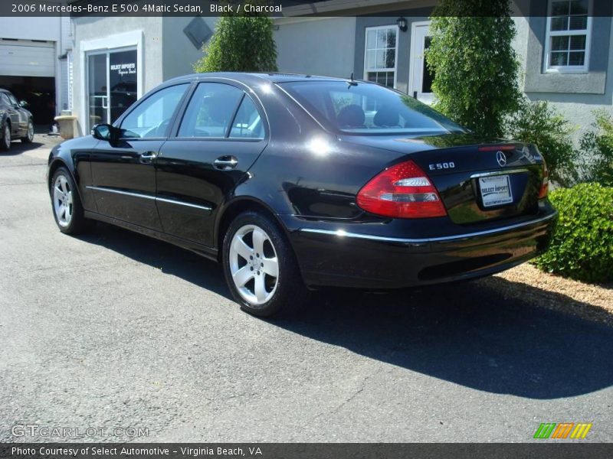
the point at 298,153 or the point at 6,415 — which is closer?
the point at 6,415

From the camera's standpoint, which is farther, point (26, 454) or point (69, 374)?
point (69, 374)

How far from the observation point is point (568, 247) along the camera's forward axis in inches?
217

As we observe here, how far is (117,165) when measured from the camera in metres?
5.92

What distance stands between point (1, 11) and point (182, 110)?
80.6ft

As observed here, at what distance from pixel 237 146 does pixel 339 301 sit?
1396 mm

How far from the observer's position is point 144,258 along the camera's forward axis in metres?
6.26

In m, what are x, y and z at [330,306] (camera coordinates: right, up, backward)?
(0.18, -0.57, -4.98)

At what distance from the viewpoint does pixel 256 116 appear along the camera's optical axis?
4785mm

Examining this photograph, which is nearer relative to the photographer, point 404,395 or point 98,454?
point 98,454

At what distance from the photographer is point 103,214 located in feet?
20.6

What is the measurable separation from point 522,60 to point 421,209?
6.82 meters

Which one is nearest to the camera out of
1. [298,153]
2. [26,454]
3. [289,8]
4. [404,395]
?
[26,454]

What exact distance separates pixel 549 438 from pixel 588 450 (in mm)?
173

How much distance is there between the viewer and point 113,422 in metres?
3.19

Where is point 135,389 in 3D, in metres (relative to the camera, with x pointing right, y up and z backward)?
(-0.90, -0.84, -3.55)

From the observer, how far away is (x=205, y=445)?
3.01 m

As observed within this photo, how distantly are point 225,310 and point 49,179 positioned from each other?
3.41 meters

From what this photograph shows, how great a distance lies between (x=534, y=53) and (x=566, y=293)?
5382 mm

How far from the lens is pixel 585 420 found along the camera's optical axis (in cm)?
330

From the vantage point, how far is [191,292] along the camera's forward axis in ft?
17.1

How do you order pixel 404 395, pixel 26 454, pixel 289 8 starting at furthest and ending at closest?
pixel 289 8 > pixel 404 395 > pixel 26 454

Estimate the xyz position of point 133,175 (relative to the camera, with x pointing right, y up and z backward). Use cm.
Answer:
(-147, 46, -570)
